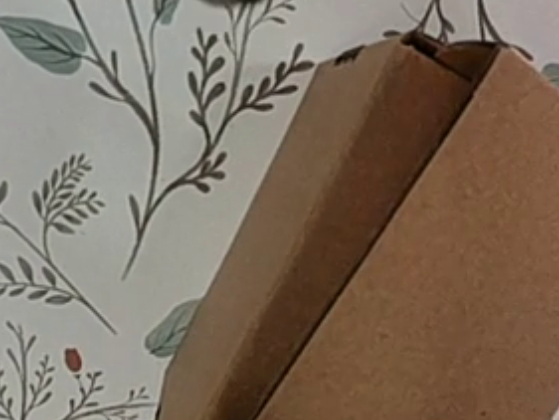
Between the spot at (x=84, y=162) and the spot at (x=532, y=136), the one closer to the camera is the spot at (x=532, y=136).
Between the spot at (x=307, y=401) and the spot at (x=42, y=257), the one closer to the camera is the spot at (x=307, y=401).
Between the spot at (x=211, y=18) and the spot at (x=470, y=297), the one closer to the camera is the spot at (x=470, y=297).
In this image, the depth of the spot at (x=460, y=158) is roughly 0.094 meters.
